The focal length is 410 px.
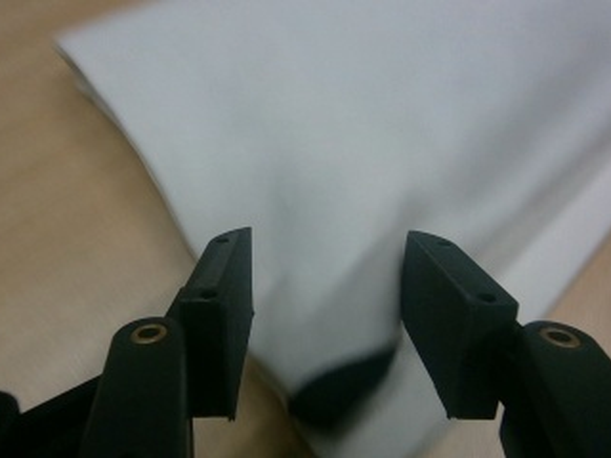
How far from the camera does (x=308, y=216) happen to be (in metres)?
0.11

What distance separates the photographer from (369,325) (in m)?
0.09

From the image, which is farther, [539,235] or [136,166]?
[136,166]

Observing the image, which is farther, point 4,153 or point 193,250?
point 4,153

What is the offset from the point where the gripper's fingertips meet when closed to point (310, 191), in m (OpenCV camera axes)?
(-0.004, -0.017, 0.001)

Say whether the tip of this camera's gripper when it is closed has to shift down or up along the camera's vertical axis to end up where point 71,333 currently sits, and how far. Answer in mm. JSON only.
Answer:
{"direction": "down", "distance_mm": 23}

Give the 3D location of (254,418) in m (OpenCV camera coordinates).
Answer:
(-0.013, 0.049, 0.106)

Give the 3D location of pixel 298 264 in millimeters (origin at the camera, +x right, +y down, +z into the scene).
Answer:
(-2, 9, 100)

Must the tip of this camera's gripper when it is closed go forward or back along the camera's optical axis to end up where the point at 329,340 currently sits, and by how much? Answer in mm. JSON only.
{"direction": "back", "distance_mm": 21}

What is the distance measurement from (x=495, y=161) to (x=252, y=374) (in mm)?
98

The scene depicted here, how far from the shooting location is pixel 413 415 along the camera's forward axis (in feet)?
0.29

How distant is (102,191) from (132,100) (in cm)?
3.9

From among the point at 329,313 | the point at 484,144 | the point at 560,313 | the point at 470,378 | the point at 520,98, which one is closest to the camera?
the point at 470,378

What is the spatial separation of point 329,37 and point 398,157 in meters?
0.07

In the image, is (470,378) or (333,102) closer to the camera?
(470,378)

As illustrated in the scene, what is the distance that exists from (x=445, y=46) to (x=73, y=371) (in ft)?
0.59

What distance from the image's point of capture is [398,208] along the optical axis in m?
0.12

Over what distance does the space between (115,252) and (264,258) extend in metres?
0.06

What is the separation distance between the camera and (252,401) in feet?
0.34

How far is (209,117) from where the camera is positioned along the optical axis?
0.12 m

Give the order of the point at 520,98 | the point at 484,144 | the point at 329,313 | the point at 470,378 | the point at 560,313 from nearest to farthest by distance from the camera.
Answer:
the point at 470,378 < the point at 329,313 < the point at 560,313 < the point at 484,144 < the point at 520,98

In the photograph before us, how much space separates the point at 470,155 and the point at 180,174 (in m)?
0.09

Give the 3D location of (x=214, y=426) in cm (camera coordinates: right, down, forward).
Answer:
(-2.4, 5.2, 10.7)

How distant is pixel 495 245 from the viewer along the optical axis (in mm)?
113

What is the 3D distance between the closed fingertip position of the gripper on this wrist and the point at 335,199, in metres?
0.01

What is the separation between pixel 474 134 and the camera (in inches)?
5.59

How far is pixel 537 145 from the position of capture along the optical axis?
139mm
